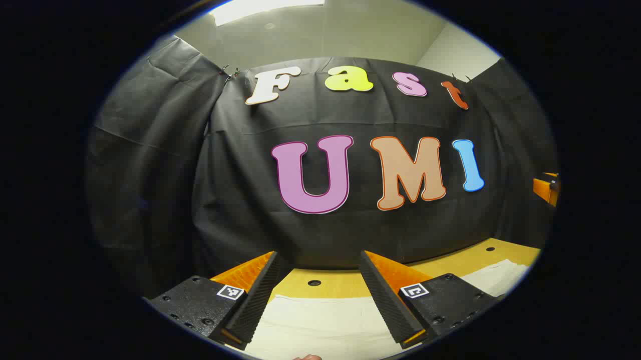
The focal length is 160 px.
| the table seen at [345, 282] distance to camera (meters) | 0.502 |
| lens-to-surface at [212, 133] distance (meters) | 0.618 |
| the surface at [247, 127] vs the surface at [405, 202] nearer camera | surface at [405, 202] |
| distance from camera to the surface at [415, 228] (meters) | 0.518 |
| depth to the surface at [355, 125] (meters) | 0.542 |
| 3D dist the table seen at [345, 282] to the surface at [352, 241] (meters) | 0.196 |
